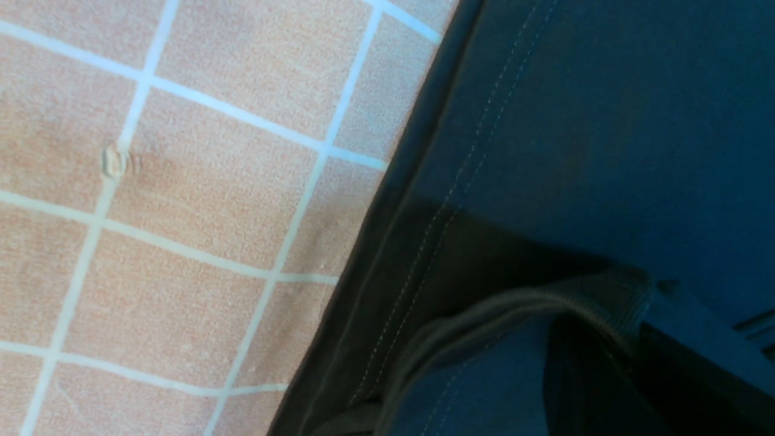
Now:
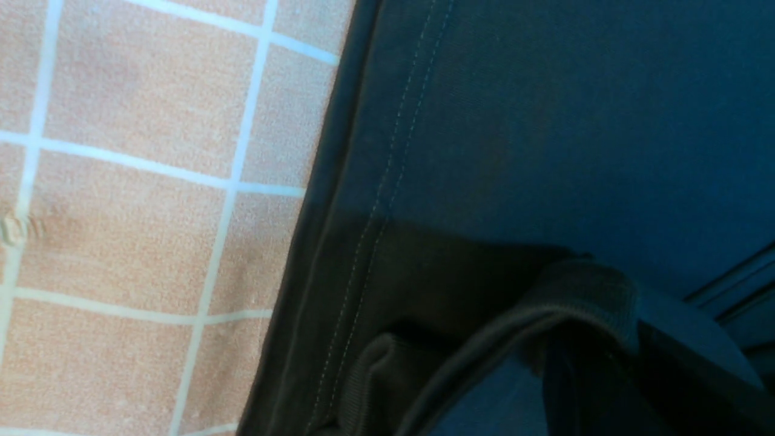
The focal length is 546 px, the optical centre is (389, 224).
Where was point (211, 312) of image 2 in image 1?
[284, 270]
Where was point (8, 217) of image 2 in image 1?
[110, 148]
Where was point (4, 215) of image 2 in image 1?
[106, 147]
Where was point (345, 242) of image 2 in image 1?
[417, 221]
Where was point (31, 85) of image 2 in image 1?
[154, 22]
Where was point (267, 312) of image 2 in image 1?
[333, 280]
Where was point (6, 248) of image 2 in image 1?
[103, 179]
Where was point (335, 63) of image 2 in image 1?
[437, 41]
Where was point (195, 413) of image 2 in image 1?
[252, 367]
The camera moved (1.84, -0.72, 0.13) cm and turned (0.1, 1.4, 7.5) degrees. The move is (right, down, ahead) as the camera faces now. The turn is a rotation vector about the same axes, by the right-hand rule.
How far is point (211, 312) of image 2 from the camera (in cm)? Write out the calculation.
In image 1: (284, 270)
Lens distortion: small
Without the rotation = (284, 270) rotated by (-0.1, -1.4, -7.5) degrees = (277, 285)
Parallax in x = 277 - 211 = 66 px
Pixels from centre = 277 - 389 = -112 px
Depth = (focal length × move right - pixels from centre × move ahead) / parallax = (546 × 1.84 - (-112) × 0.13) / 66 = (1004.64 - (-14.56)) / 66 = 1019.2 / 66 = 15.4 cm
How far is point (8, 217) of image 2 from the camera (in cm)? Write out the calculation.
In image 1: (110, 148)
Lens distortion: small
Without the rotation = (110, 148) rotated by (-0.1, -1.4, -7.5) degrees = (85, 186)
Parallax in x = 85 - 8 = 77 px
Pixels from centre = 85 - 389 = -304 px
Depth = (focal length × move right - pixels from centre × move ahead) / parallax = (546 × 1.84 - (-304) × 0.13) / 77 = (1004.64 - (-39.52)) / 77 = 1044.16 / 77 = 13.6 cm
